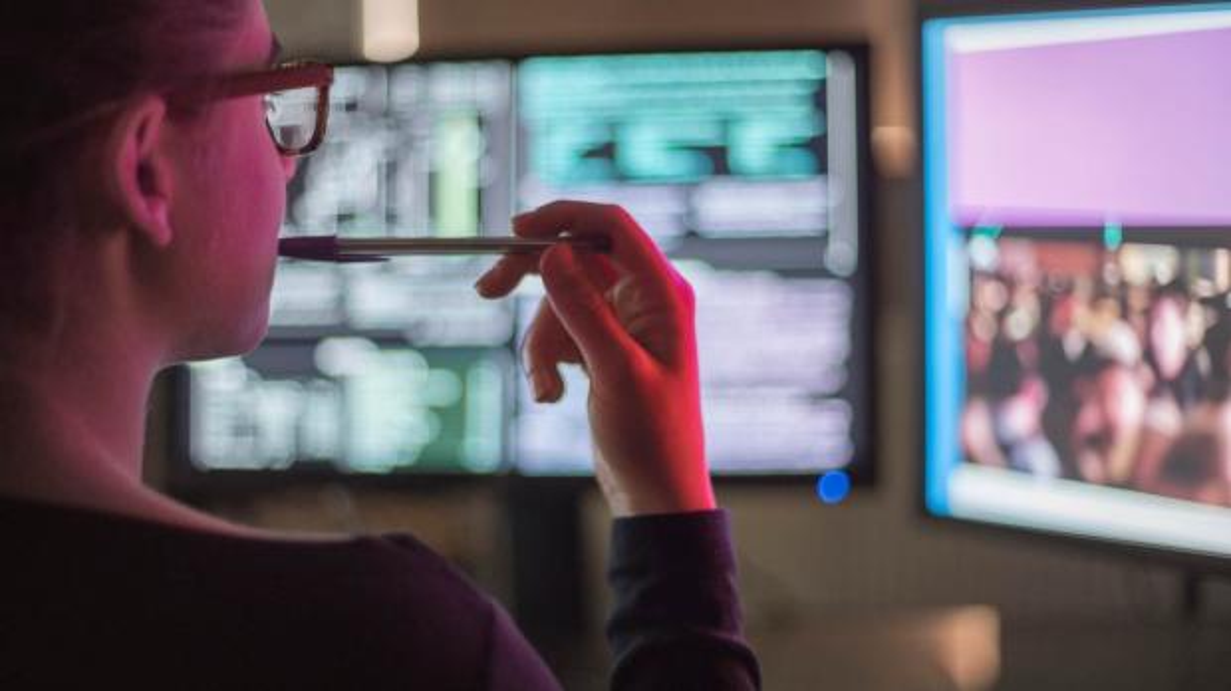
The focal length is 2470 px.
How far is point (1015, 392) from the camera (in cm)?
147.4
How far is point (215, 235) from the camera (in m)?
0.96
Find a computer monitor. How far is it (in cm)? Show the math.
Position in the image: (533, 147)
Opposite edges: (187, 374), (866, 189)
Apparent size = √((866 − 187)² + (374 − 189)²) = 704 px
Actual size ≈ 46.6 cm
Distance from the camera = focal length × actual size / apparent size = 2470 × 46.6 / 704 = 163.5 cm
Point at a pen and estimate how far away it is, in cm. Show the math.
Position in the image: (421, 247)
Opposite edges: (278, 251), (608, 243)
Apparent size = √((608 − 278)² + (251 − 243)²) = 330 px
Actual size ≈ 14.5 cm
Distance from the camera = focal length × actual size / apparent size = 2470 × 14.5 / 330 = 108.5 cm
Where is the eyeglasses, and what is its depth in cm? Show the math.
Position in the image: (280, 100)
Opposite edges: (177, 90), (328, 114)
Apparent size = √((328 − 177)² + (114 − 90)²) = 153 px
Actual size ≈ 6.4 cm
Distance from the camera = focal length × actual size / apparent size = 2470 × 6.4 / 153 = 103.3 cm
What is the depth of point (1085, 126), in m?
1.43
